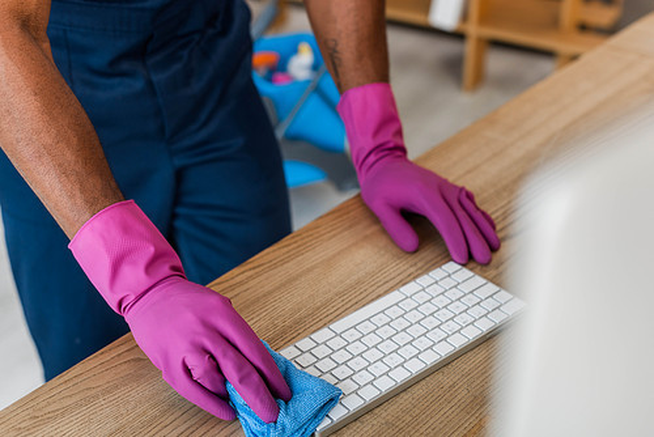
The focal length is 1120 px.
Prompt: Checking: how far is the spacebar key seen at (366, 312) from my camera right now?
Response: around 1.20 m

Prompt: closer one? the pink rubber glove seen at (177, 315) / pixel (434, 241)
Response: the pink rubber glove seen at (177, 315)

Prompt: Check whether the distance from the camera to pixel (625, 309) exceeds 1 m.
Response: nope

